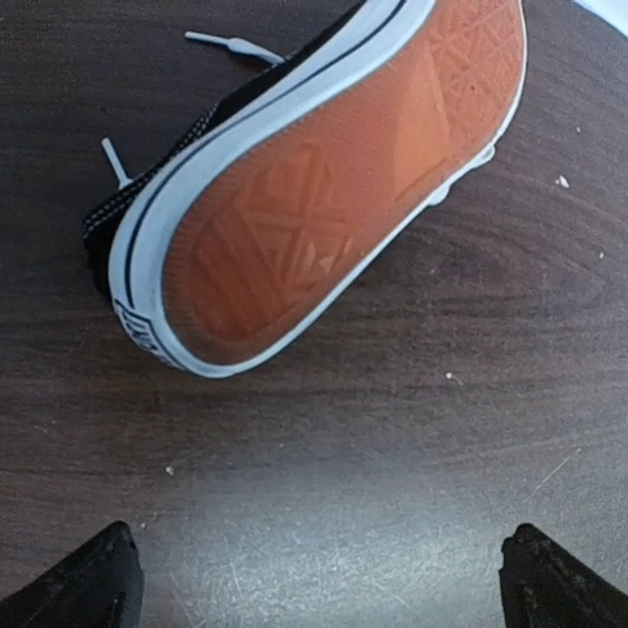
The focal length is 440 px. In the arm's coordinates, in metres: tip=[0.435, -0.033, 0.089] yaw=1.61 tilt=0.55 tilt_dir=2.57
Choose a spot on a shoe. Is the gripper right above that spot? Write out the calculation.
Shoe: pixel (220, 251)
Going straight down, the gripper lands at: (254, 462)
Offset right in the image ≈ -0.021 m
Offset up in the image ≈ 0.072 m
Image right, in the arm's axes = (cos(yaw), sin(yaw)) = (cos(1.61), sin(1.61)) = (-0.039, 0.999)
Image up, in the arm's axes = (-sin(yaw), cos(yaw)) = (-0.999, -0.039)
Move = offset right × image right + offset up × image up = -0.021 × (-0.039, 0.999) + 0.072 × (-0.999, -0.039) = (-0.071, -0.024) m
New position = tip + move = (0.435, -0.033) + (-0.071, -0.024) = (0.364, -0.057) m
Distance to move = √((-0.071)² + (-0.024)²) = 0.075 m
Lined up (within 0.02 m)? 0.075 ≥ 0.02, so no
